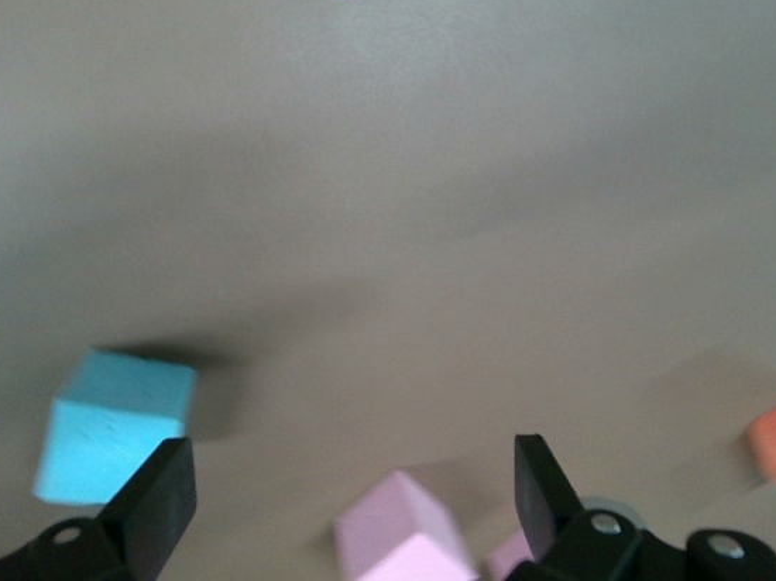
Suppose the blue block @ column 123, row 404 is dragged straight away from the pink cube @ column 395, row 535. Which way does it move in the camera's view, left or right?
left
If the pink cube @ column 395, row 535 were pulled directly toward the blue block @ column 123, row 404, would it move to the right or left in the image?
left
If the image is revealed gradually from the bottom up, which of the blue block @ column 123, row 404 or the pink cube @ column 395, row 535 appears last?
the blue block
